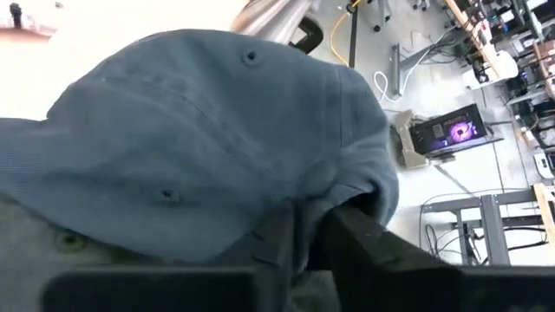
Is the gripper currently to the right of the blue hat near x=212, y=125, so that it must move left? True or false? true
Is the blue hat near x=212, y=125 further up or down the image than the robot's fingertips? The blue hat near x=212, y=125 is further up in the image.
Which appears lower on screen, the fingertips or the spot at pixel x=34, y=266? The spot at pixel x=34, y=266 is lower in the picture.
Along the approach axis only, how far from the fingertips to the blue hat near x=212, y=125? Estimated 16mm.
